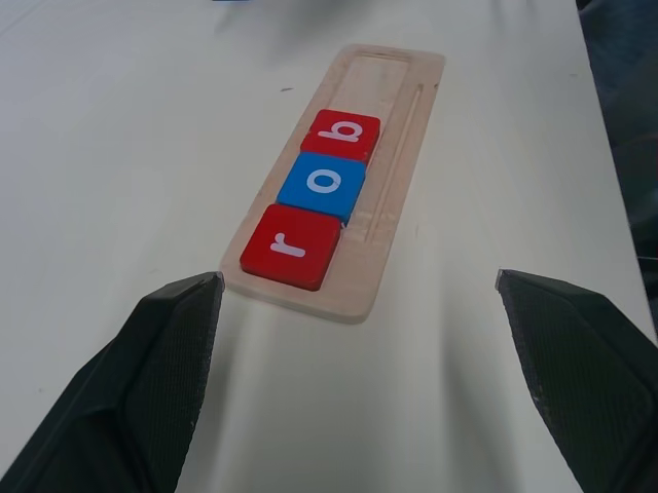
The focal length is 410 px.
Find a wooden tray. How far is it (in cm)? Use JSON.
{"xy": [389, 84], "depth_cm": 19.5}
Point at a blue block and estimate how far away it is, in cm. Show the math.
Location: (323, 184)
Edge pixels: (289, 173), (358, 194)
Size in pixels = sqrt((358 - 289)^2 + (194 - 173)^2) = 72 px
Actual size: about 2.8 cm
Depth = focal length * actual size / size in pixels = 410 * 2.8 / 72 = 15.9 cm
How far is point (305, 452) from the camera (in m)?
0.11
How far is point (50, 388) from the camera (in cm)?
12.1
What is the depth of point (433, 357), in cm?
12.2
